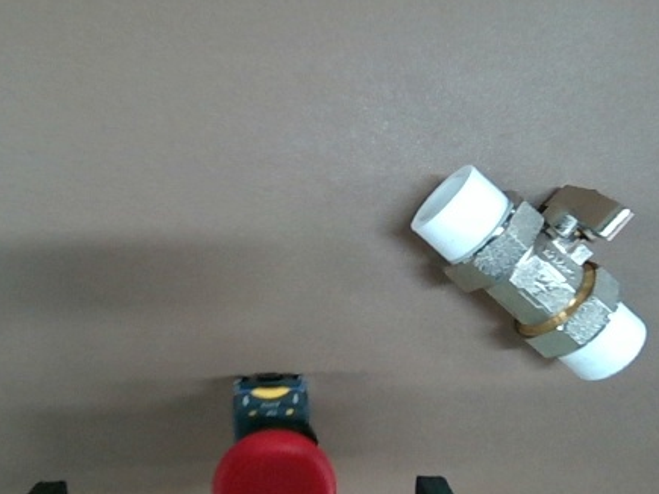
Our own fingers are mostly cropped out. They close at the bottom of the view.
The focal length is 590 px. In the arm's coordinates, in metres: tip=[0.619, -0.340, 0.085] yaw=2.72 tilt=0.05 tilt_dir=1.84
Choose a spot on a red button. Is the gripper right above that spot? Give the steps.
Red button: pixel (273, 488)
Going straight down, the gripper lands at: (246, 467)
Error right in the image ≈ 0.008 m
Error up in the image ≈ -0.007 m
Image right, in the arm's axes = (cos(yaw), sin(yaw)) = (cos(2.72), sin(2.72)) = (-0.912, 0.409)
Image up, in the arm's axes = (-sin(yaw), cos(yaw)) = (-0.409, -0.912)
Move = error right · image right + error up · image up = 0.008 · (-0.912, 0.409) + (-0.007) · (-0.409, -0.912) = (-0.004, 0.010) m
Target = tip + move = (0.619, -0.340) + (-0.004, 0.010) = (0.615, -0.330) m
Distance to move = √((-0.004)² + 0.010²) = 0.011 m
Lined up (within 0.02 m)? 0.011 < 0.02, so yes
